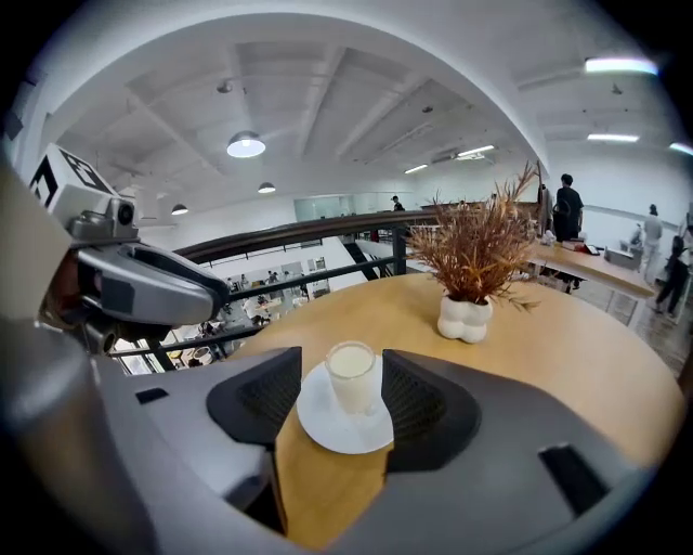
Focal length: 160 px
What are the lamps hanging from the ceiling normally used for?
They are used to light up the room.

How much distance separates the camera from the cup @ x=351, y=374?
Around 15 cm

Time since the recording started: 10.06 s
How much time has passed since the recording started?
10.06 seconds have passed since the recording started.

distance from camera to point x=250, y=211?
Around 506 cm

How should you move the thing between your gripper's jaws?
Slowly, keeping it level.

Say how much deeper point x=430, y=140 sits than point x=306, y=353.
Around 355 cm

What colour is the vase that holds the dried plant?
The vase is white.

Which of point x=208, y=166 and point x=204, y=221 is the camera farther from?
Point x=204, y=221

